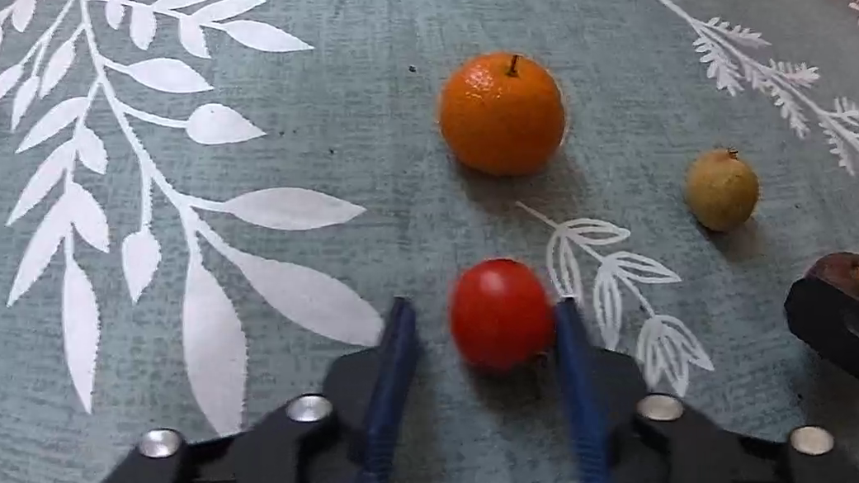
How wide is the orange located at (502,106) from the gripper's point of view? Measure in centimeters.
~3.9 centimeters
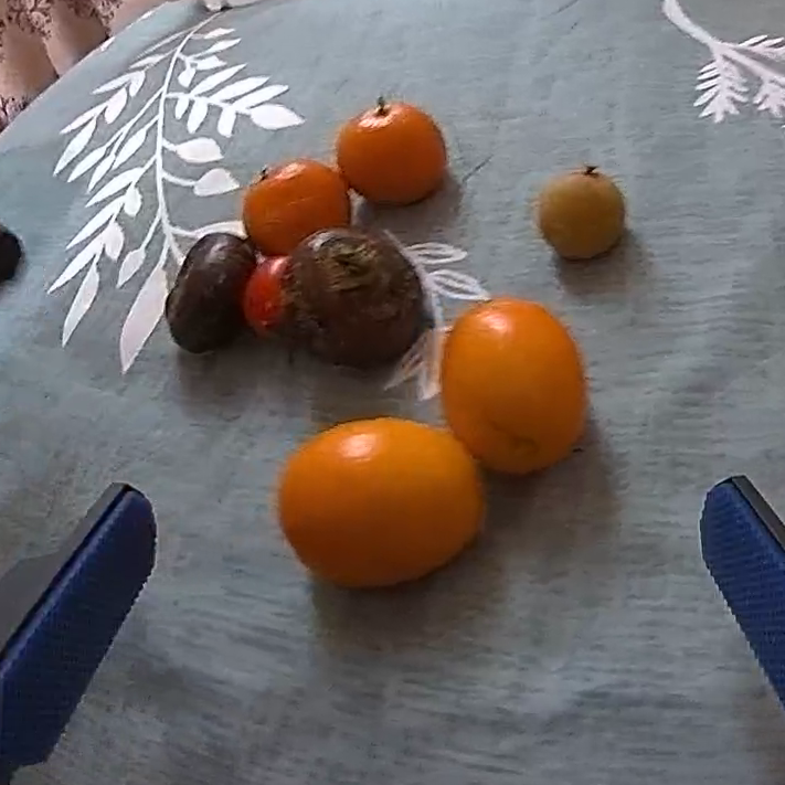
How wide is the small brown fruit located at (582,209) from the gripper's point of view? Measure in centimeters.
~2.6 centimeters
